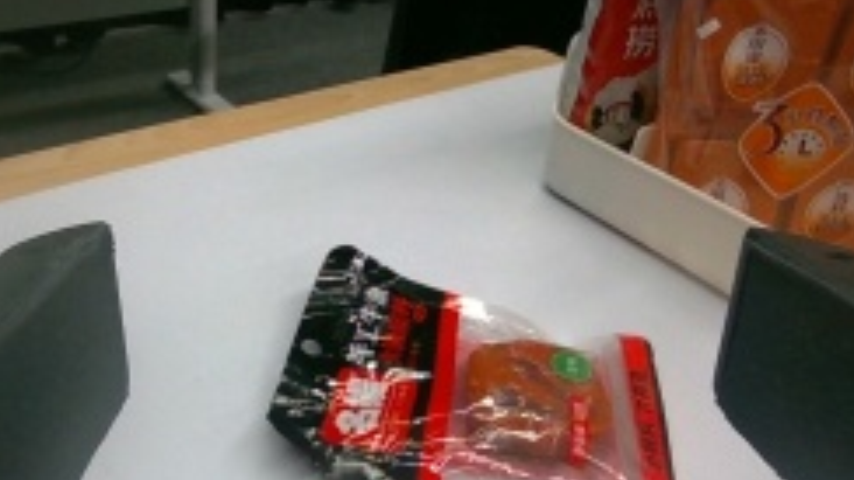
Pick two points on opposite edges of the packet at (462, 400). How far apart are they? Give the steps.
Actual span ≈ 15.5 cm
Opposite edges: (292, 347), (670, 465)
Span in the image = √((670 - 292)² + (465 - 347)²) = 396 px
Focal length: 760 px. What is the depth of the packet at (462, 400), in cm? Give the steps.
Depth = focal length · actual span / span in the image = 760 · 15.5 / 396 = 29.7 cm
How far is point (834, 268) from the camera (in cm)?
8.6
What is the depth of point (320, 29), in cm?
253.3
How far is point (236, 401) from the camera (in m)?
0.303
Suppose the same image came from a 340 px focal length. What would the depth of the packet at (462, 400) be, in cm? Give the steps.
Depth = focal length · actual span / span in the image = 340 · 15.5 / 396 = 13.3 cm
